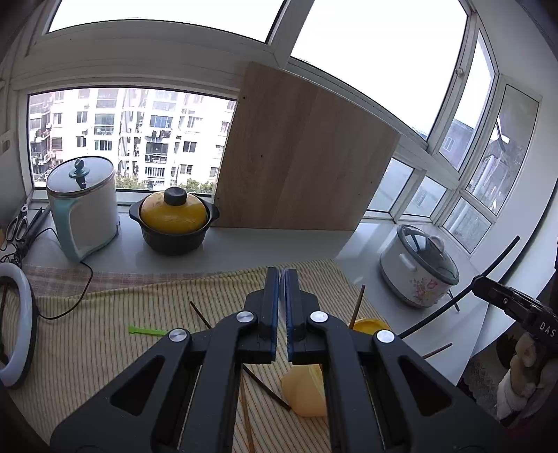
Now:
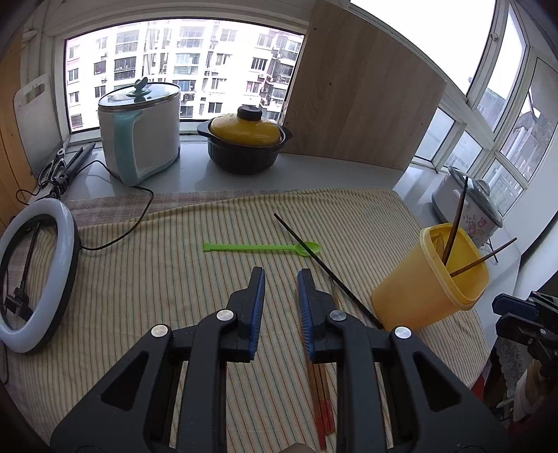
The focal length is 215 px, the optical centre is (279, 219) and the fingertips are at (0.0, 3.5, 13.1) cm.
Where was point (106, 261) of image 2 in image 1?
[57, 330]
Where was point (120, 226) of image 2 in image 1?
[66, 301]
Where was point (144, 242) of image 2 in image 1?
[85, 319]
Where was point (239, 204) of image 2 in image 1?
[162, 289]
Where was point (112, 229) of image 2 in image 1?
[61, 302]
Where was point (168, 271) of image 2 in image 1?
[102, 346]
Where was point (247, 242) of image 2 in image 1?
[165, 327]
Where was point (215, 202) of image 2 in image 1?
[141, 286]
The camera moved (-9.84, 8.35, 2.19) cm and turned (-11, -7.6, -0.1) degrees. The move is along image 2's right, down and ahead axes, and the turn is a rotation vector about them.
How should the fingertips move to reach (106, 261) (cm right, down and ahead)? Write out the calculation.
Match in image 1: (57, 330)
Lens distortion: too large to triangulate
Estimated depth ≈ 21.7 cm
Right of the camera ≈ -23.5 cm
Down from the camera ≈ 5.7 cm
Offset = (right, down, depth) - fingertips = (-23.5, 5.7, 21.7) - (0.0, 3.5, 13.1) = (-23.5, 2.2, 8.6) cm
Between the fingers? no
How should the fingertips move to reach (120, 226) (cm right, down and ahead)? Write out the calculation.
Match in image 1: (66, 301)
Lens distortion: too large to triangulate
Estimated depth ≈ 25.0 cm
Right of the camera ≈ -23.2 cm
Down from the camera ≈ 1.0 cm
Offset = (right, down, depth) - fingertips = (-23.2, 1.0, 25.0) - (0.0, 3.5, 13.1) = (-23.2, -2.5, 11.9) cm
Between the fingers? no
